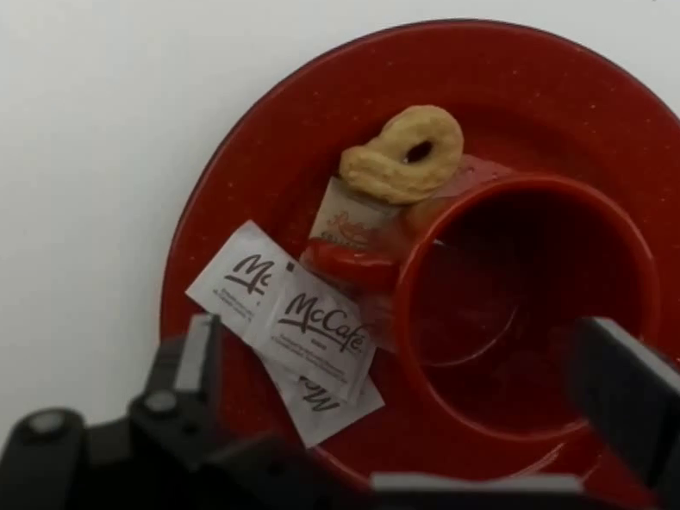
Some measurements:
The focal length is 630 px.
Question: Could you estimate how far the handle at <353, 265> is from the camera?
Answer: From the look of it, the handle at <353, 265> is 223mm from the camera.

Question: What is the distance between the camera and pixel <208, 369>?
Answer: The distance between the camera and pixel <208, 369> comes out to 126mm.

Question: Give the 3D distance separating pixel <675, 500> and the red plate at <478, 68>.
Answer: The estimated distance from the red plate at <478, 68> to pixel <675, 500> is 214mm.

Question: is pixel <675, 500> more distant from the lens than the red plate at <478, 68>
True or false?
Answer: False.

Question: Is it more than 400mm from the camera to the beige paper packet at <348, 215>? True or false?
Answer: False.

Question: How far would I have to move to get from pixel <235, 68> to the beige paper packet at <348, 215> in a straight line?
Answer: A straight line from pixel <235, 68> to the beige paper packet at <348, 215> would be 81mm long.

